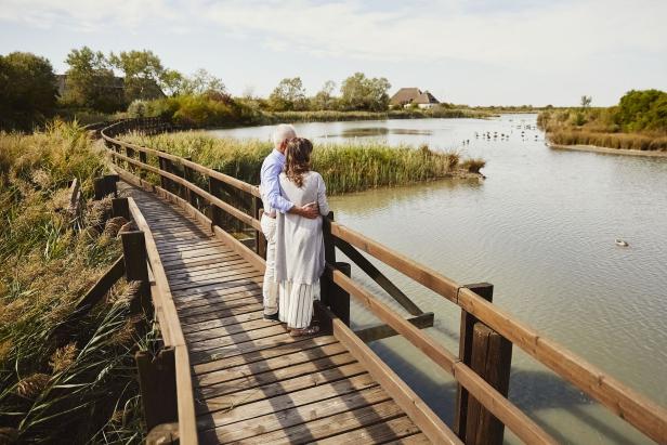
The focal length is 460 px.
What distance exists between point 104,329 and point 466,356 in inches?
140

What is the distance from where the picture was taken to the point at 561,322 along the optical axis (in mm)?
7223

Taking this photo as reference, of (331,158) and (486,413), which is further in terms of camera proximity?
(331,158)

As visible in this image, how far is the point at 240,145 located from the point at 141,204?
6715mm

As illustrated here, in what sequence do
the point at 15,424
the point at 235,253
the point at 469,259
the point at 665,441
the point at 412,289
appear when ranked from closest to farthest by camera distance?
the point at 665,441
the point at 15,424
the point at 235,253
the point at 412,289
the point at 469,259

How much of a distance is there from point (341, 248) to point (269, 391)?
145 centimetres

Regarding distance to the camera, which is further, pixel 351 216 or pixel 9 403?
pixel 351 216

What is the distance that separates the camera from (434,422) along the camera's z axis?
2920 mm

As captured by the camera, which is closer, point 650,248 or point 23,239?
point 23,239

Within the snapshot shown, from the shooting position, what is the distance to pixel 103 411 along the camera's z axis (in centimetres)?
402

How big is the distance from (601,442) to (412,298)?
368cm

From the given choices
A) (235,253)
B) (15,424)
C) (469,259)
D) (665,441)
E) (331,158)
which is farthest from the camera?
(331,158)

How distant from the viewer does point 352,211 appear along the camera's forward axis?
14.9 m

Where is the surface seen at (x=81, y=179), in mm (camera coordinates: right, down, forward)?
(-5066, -872, 9227)

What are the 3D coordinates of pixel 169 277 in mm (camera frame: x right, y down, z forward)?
(-2103, 708, 5879)

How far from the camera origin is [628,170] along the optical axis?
22703mm

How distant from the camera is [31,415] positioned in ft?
11.8

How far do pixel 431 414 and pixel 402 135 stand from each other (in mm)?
39159

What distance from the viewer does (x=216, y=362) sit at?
3.88m

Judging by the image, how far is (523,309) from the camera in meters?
7.69

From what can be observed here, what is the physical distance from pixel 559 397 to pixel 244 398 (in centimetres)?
399

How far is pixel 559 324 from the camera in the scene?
7156 mm

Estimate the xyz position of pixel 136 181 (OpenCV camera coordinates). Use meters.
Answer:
(-5.53, -1.16, 12.91)
